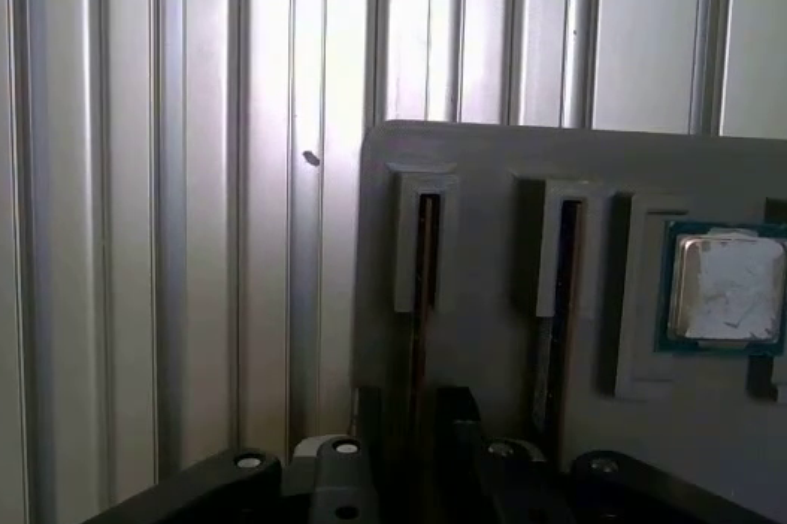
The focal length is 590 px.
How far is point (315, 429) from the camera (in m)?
0.177
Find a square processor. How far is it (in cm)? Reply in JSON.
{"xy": [725, 287], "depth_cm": 16.0}
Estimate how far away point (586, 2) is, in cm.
17.0
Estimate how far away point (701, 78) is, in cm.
17.2
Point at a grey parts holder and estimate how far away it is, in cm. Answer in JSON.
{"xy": [542, 296], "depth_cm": 15.2}
